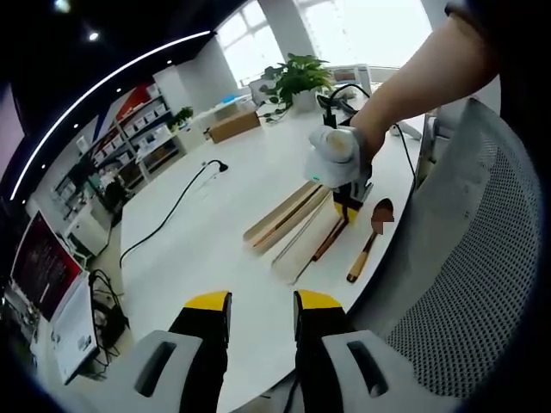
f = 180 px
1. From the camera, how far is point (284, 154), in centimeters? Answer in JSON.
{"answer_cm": 61}
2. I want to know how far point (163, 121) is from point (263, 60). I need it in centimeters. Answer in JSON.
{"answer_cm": 329}
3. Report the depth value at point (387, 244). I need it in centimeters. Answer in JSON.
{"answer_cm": 26}
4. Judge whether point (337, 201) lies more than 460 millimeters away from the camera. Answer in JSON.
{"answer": false}
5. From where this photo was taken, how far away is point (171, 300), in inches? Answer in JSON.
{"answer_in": 12}
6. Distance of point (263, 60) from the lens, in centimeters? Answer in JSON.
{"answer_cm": 292}
